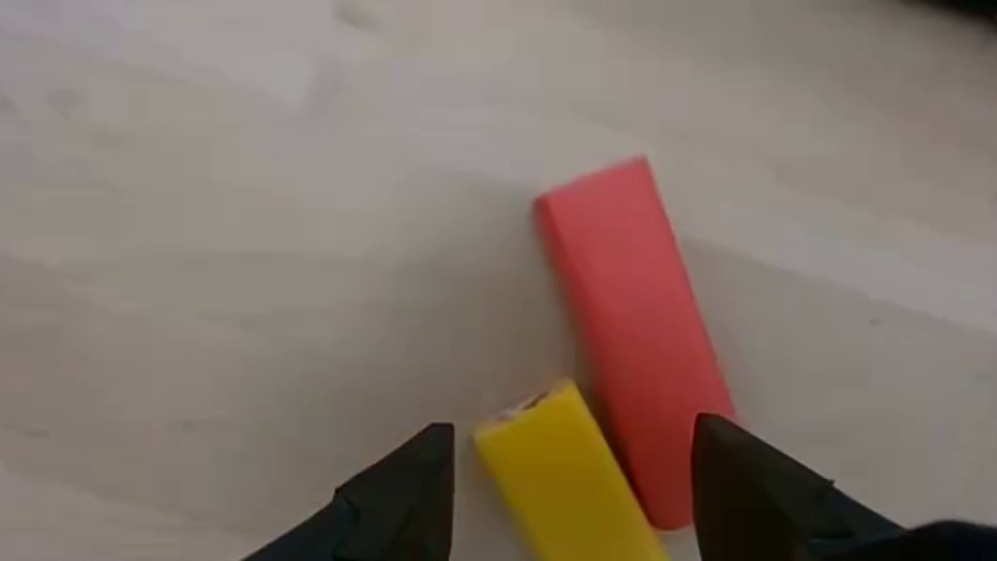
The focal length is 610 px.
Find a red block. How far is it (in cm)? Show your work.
Position in the image: (603, 217)
Edge pixels: (592, 365), (703, 326)
Apparent span = sqrt((703 - 592)^2 + (365 - 326)^2) = 118 px
Actual span: about 2.3 cm
Distance = focal length * actual span / apparent span = 610 * 2.3 / 118 = 11.9 cm
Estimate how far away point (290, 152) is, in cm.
13.1
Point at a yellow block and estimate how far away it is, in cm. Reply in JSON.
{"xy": [545, 451], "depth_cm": 12.1}
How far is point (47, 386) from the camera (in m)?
0.135
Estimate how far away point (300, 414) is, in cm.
13.6
